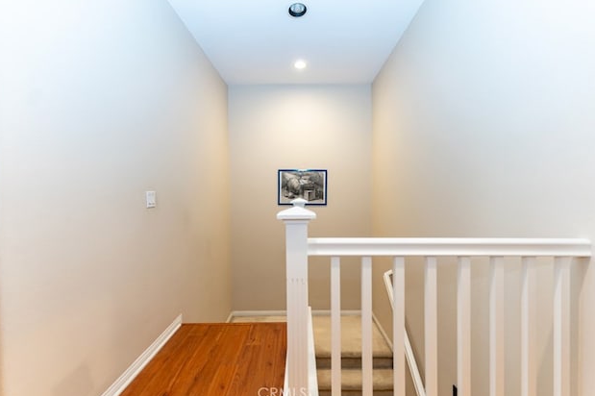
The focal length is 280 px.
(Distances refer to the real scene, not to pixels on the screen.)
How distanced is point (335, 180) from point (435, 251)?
275 cm

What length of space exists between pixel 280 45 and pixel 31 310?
2.71 meters

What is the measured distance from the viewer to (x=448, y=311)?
175cm

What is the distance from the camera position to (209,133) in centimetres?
301

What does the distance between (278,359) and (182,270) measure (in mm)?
1082

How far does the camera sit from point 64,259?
3.78 feet

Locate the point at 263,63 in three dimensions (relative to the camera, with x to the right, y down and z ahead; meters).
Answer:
(-0.38, -1.51, 3.15)

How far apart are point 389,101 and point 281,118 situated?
1.42 metres

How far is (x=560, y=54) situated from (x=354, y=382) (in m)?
2.80

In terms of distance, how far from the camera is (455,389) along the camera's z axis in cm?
170

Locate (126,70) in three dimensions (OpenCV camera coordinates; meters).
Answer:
(-0.96, -0.71, 1.56)

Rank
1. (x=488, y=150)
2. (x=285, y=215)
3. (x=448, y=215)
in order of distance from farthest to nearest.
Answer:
(x=448, y=215), (x=488, y=150), (x=285, y=215)

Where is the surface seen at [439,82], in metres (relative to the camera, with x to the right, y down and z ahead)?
(0.95, -0.77, 1.87)

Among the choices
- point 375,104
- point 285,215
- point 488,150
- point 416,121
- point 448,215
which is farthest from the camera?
point 375,104

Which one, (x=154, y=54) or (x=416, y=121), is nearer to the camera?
(x=154, y=54)

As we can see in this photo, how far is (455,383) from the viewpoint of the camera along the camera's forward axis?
169 cm

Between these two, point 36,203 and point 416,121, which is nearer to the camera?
point 36,203

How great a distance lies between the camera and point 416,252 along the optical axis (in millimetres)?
1072

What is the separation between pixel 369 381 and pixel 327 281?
2705 mm

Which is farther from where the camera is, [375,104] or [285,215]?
[375,104]

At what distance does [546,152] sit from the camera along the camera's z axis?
1.08 m

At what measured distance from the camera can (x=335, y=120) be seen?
377 centimetres

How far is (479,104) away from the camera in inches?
57.5
